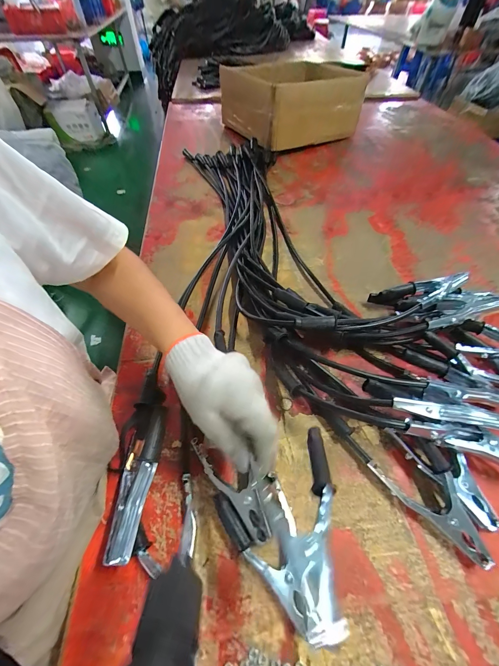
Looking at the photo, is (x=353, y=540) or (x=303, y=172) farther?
(x=303, y=172)

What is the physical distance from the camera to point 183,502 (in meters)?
0.32

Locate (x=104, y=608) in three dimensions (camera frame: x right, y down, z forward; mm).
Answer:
(-141, 268, 260)

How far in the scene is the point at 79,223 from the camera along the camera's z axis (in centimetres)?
25.4

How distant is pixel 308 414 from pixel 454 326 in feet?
1.02

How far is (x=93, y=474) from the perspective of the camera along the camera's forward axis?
270 millimetres

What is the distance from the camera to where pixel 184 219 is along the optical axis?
679 mm

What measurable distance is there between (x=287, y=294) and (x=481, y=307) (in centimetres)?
30.2

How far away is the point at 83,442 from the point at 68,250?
0.18m

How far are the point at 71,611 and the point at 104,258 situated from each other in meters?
0.35

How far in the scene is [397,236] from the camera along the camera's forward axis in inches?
25.72

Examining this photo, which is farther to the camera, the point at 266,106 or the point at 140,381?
the point at 266,106

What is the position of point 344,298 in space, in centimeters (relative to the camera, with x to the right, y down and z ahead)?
(18.9, -6.9, 53.3)

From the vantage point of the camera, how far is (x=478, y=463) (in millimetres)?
351

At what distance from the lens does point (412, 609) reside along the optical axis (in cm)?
26.6

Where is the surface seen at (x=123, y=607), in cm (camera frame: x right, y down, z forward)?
(-12.3, 26.8, 26.1)

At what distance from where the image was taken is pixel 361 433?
36.9 centimetres

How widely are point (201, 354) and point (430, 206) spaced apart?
2.603 feet

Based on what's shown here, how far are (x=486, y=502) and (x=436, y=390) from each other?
0.13m

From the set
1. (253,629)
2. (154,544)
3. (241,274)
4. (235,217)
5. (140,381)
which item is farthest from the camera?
(235,217)

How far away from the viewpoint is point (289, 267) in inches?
23.11

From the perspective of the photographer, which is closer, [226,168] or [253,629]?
[253,629]

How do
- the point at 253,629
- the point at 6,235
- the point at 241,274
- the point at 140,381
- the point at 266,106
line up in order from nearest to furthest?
the point at 6,235, the point at 253,629, the point at 140,381, the point at 241,274, the point at 266,106
